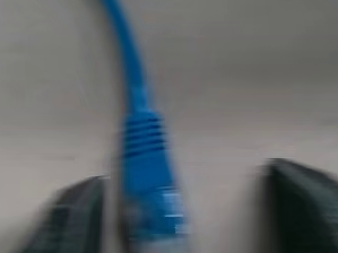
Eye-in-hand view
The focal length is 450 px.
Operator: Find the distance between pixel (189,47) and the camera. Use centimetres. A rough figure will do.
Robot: 13 centimetres
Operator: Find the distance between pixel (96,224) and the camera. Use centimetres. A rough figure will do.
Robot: 8 centimetres
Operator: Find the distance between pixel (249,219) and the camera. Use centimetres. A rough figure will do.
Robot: 10 centimetres
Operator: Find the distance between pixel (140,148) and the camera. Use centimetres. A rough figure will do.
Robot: 10 centimetres
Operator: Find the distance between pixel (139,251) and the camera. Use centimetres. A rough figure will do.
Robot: 9 centimetres
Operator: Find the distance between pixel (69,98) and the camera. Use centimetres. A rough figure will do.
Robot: 12 centimetres
